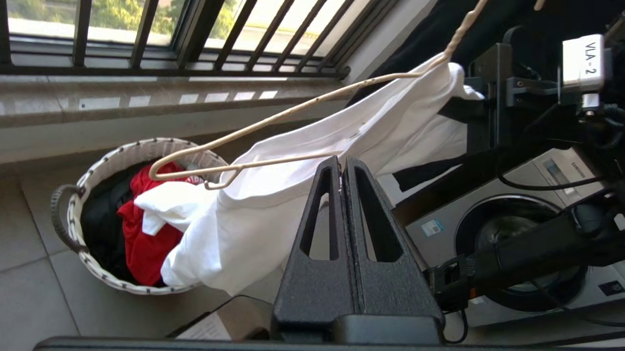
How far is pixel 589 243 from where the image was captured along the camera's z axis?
1.628 ft

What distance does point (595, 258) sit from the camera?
0.508 meters

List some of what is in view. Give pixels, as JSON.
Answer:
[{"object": "basket", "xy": [122, 151]}, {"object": "washing machine", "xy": [513, 204]}, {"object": "hanger", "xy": [274, 117]}]

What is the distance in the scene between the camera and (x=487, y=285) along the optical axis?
60.0cm

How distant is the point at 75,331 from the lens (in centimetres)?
78.6

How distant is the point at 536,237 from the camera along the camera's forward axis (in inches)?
22.12
